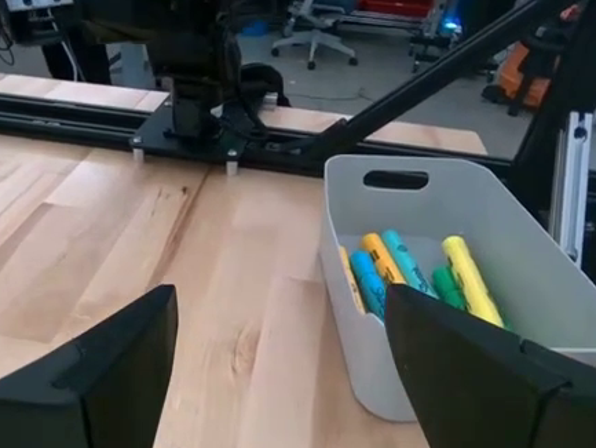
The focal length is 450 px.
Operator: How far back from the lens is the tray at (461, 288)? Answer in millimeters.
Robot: Roughly 347 millimeters
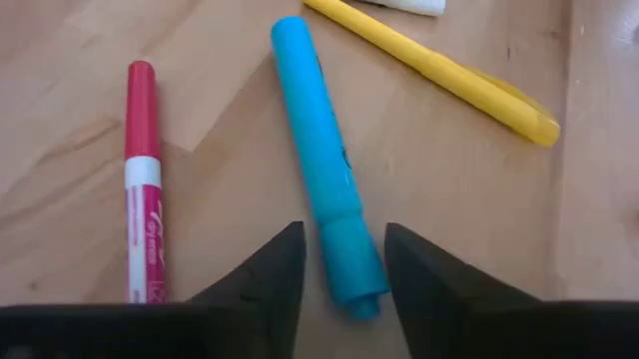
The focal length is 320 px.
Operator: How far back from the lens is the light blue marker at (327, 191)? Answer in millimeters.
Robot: Roughly 99 millimeters
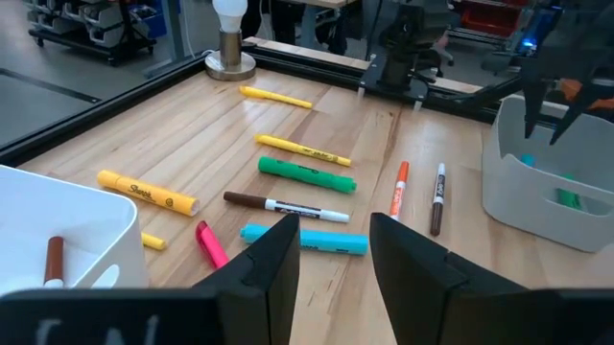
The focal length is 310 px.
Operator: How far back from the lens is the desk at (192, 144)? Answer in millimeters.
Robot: Roughly 424 millimeters
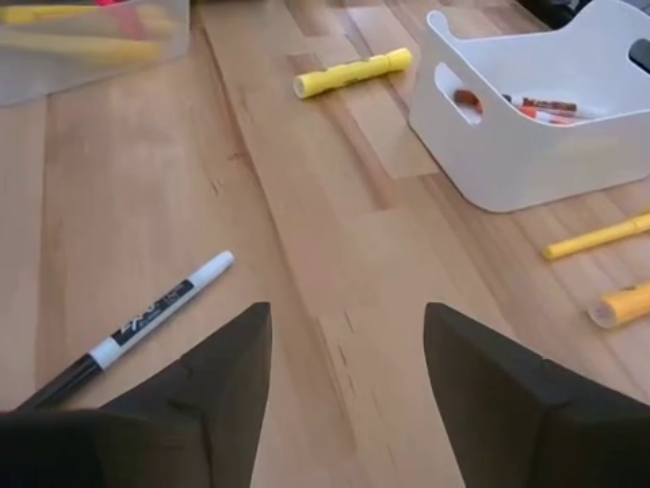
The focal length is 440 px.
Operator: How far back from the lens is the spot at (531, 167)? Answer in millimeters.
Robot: Roughly 272 millimeters
